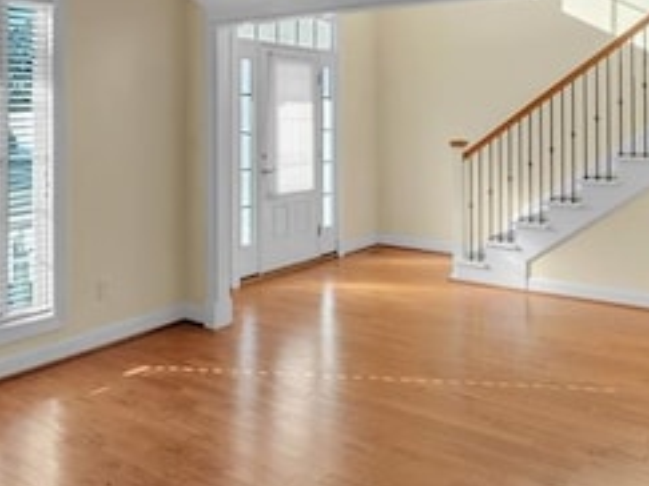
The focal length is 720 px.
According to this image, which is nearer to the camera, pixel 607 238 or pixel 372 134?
pixel 607 238

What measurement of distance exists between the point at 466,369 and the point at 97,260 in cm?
224

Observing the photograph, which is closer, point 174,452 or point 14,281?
point 174,452

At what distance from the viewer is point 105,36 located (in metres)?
4.18

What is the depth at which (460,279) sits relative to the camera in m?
6.47

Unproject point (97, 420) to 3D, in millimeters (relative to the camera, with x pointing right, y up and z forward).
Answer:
(-1082, -809, 3495)

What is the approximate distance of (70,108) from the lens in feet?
13.2

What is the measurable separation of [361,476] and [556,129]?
13.5 feet

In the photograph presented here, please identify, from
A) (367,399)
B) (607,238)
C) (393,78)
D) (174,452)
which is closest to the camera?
(174,452)

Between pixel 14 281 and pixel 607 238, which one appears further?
pixel 607 238

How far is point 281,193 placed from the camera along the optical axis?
6530 mm

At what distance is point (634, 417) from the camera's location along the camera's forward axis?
3770mm

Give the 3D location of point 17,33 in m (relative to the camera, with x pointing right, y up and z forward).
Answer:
(-1.70, 1.15, 3.71)

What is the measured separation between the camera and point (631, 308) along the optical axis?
5812 mm

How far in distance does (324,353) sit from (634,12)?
409 centimetres

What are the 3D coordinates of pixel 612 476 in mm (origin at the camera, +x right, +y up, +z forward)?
(1105, -876, 3182)

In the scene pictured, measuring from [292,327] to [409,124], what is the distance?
3360 mm

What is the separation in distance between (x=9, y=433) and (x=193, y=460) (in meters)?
0.88

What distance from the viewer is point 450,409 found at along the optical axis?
377 cm

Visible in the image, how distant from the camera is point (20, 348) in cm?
401

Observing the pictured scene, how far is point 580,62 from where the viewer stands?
21.2 feet

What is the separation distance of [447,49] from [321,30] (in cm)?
131

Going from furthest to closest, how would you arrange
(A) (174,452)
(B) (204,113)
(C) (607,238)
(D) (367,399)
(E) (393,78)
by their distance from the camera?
(E) (393,78)
(C) (607,238)
(B) (204,113)
(D) (367,399)
(A) (174,452)
